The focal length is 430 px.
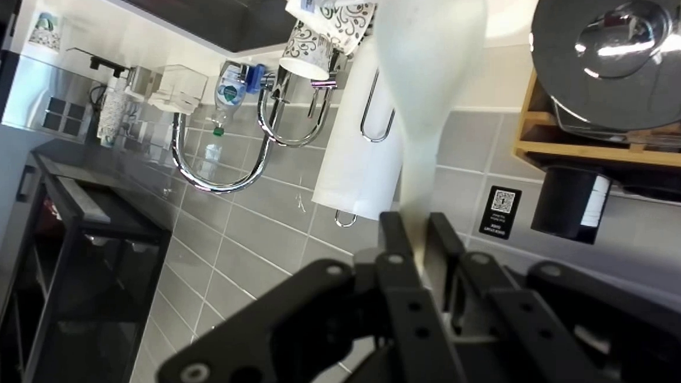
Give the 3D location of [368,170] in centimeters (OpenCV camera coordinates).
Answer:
(4.3, -3.2, 66.8)

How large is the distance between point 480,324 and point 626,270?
19.00 inches

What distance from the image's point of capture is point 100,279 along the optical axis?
5.036ft

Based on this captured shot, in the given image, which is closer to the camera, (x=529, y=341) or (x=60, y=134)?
(x=529, y=341)

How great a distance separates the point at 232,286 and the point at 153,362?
0.57m

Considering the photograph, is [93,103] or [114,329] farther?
[93,103]

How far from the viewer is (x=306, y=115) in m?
1.02

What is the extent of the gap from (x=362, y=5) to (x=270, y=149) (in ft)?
1.79

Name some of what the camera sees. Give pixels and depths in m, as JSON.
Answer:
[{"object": "white spoon", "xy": [428, 55], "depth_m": 0.156}, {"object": "thin handle", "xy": [417, 190], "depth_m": 0.162}]

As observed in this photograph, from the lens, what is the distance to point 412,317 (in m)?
0.09

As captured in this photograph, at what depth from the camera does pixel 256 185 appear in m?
1.21

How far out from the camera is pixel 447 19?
154 mm

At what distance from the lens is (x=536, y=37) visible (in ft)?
1.05

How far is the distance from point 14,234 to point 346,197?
2919 millimetres

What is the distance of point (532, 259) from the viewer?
0.57m

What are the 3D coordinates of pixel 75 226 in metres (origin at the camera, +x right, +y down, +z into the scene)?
(-0.908, 0.121, 1.459)

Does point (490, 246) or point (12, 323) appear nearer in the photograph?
point (490, 246)

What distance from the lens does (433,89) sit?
0.16 m
